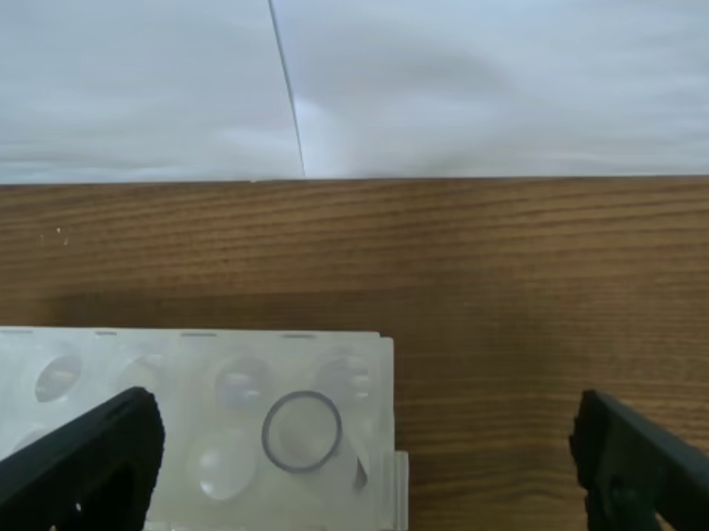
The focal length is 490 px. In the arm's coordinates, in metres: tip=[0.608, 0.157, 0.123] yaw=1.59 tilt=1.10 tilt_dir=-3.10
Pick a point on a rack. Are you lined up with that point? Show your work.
Rack: pixel (196, 400)
Where the gripper would land, going straight down: (373, 469)
Offset right in the picture ≈ -0.053 m
Offset up in the picture ≈ 0.019 m
Picture right, in the arm's axes = (cos(yaw), sin(yaw)) = (cos(1.59), sin(1.59)) = (-0.019, 1.000)
Picture up, in the arm's axes = (-sin(yaw), cos(yaw)) = (-1.000, -0.019)
Move = offset right * picture right + offset up * picture up = -0.053 * (-0.019, 1.000) + 0.019 * (-1.000, -0.019) = (-0.018, -0.053) m
Goal = tip + move = (0.608, 0.157) + (-0.018, -0.053) = (0.590, 0.104) m
Distance to move = sqrt((-0.018)^2 + (-0.053)^2) = 0.056 m
Lined up (within 0.02 m)? 0.056 >= 0.02, so no
